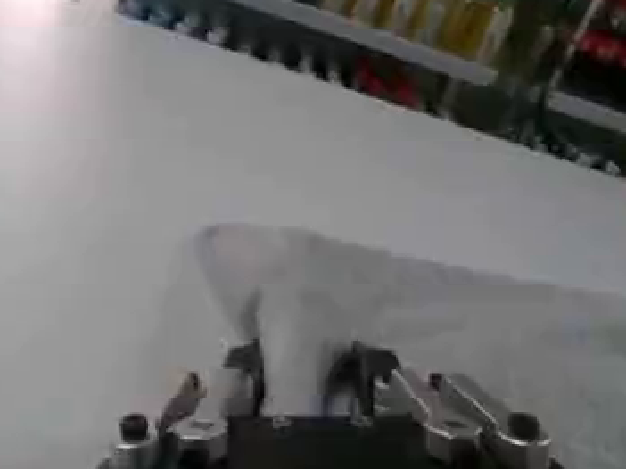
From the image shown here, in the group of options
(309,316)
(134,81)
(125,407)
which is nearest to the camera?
(125,407)

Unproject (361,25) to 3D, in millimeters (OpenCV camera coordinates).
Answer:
(101, -443, 1247)

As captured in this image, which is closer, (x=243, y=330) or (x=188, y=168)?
(x=243, y=330)

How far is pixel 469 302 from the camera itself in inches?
12.15

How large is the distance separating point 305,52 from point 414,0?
31.6 centimetres

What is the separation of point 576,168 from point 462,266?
13.16 inches

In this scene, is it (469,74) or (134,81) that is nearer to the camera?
(134,81)

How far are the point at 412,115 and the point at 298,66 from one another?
0.859 meters

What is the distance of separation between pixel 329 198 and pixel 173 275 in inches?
5.59

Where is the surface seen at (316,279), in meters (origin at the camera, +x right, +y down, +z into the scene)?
(0.001, 0.021, 0.282)

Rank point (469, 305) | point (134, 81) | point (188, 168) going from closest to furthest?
point (469, 305) < point (188, 168) < point (134, 81)

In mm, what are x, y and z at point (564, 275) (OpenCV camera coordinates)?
(164, 27, 396)

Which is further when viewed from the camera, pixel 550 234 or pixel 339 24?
pixel 339 24

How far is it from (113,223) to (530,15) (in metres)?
1.226

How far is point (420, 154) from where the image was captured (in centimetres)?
49.9

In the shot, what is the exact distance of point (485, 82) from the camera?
1.360 m

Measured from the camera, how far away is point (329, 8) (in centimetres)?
125.1

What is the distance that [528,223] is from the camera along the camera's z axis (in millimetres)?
455

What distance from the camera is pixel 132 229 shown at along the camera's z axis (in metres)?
0.276

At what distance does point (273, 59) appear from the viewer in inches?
54.33

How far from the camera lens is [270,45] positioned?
1.438 meters

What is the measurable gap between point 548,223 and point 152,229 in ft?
1.047

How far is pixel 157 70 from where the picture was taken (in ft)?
1.500
